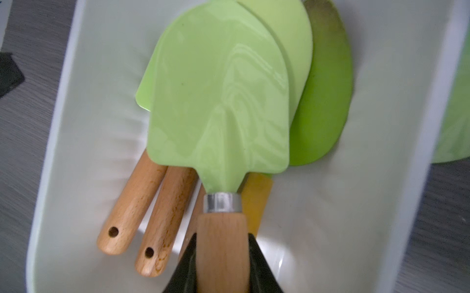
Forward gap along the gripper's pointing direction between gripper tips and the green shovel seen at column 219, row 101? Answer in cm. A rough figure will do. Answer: 2 centimeters
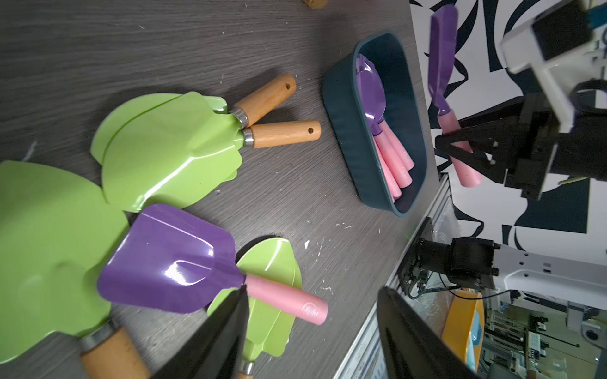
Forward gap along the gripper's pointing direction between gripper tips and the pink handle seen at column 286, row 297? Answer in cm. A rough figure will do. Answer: 8 centimeters
